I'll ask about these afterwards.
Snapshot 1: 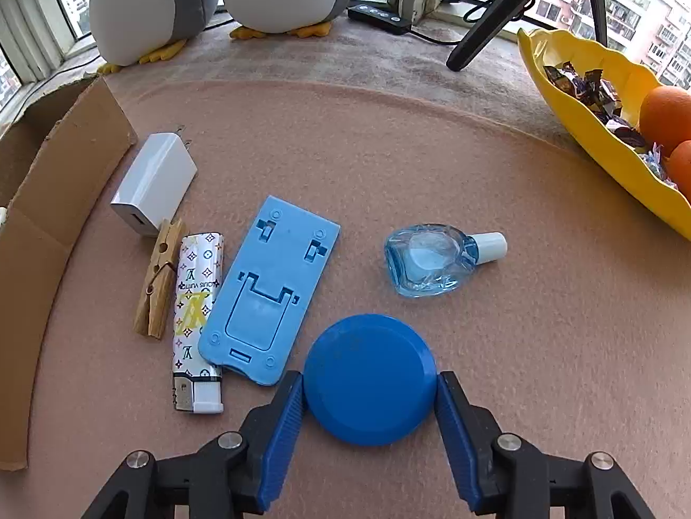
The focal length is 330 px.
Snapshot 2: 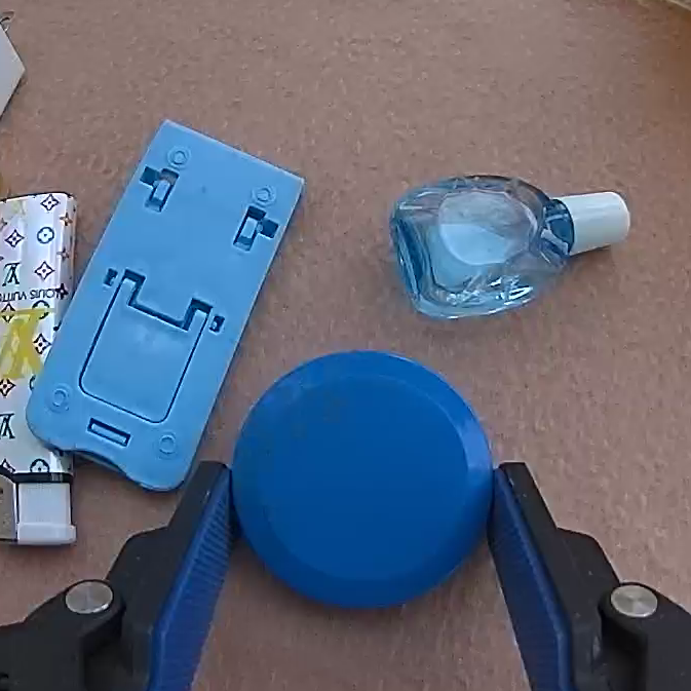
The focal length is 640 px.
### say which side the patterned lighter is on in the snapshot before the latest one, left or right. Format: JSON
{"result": "left"}

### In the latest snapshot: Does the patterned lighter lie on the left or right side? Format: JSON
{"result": "left"}

